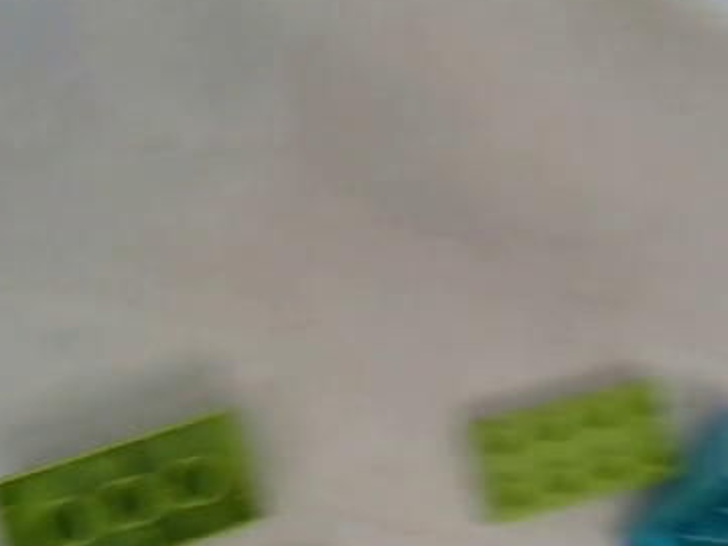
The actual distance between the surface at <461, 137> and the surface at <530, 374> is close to 0.08 m.
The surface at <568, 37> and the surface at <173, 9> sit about 0.13 m from each other.
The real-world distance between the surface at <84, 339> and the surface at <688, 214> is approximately 0.20 m.
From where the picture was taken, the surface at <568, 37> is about 0.27 m away.
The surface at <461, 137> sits 0.26 m from the camera.
